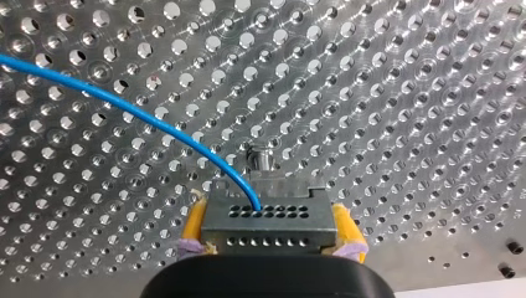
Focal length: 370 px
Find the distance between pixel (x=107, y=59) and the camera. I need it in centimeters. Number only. 22.3
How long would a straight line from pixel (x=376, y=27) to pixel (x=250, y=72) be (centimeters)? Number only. 8.2
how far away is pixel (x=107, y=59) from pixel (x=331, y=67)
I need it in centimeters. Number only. 13.8
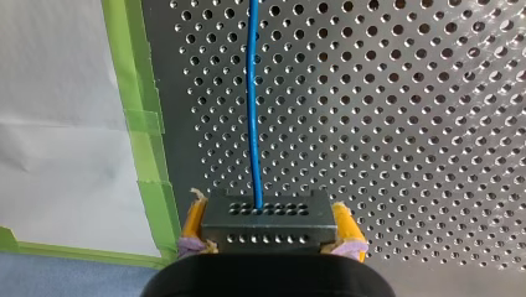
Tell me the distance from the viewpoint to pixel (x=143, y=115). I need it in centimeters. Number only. 38.6
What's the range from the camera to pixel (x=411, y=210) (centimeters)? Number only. 37.7
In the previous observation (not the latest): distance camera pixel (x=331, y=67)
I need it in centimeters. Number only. 24.1
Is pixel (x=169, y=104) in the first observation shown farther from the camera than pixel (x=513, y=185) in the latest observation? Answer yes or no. No.
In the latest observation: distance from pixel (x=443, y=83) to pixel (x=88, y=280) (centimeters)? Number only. 56.5
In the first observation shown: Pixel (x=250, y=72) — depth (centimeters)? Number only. 23.7
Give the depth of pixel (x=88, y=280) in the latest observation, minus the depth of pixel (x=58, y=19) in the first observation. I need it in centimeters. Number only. 37.8
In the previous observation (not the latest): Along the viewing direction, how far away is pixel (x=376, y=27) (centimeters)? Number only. 23.1
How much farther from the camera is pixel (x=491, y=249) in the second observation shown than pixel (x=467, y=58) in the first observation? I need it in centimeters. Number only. 13.1
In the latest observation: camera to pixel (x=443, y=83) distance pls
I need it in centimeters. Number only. 30.7
